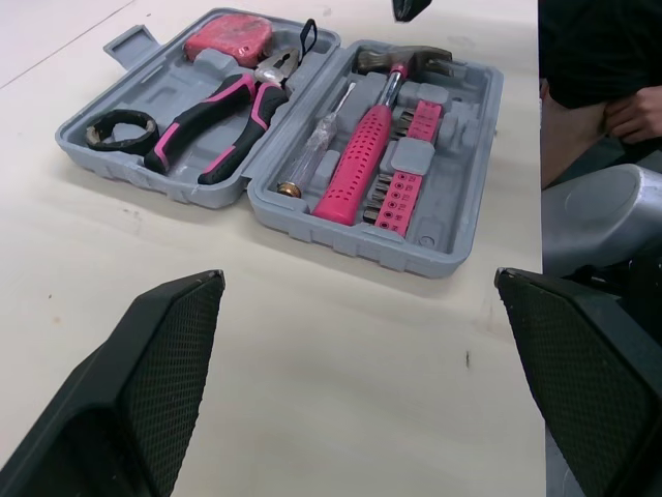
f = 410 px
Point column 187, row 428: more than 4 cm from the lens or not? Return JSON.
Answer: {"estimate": true}
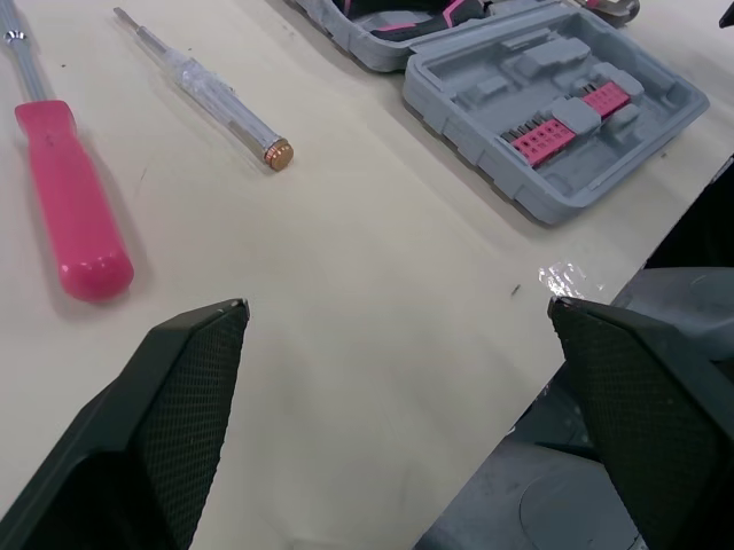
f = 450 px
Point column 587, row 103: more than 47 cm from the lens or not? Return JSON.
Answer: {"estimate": false}
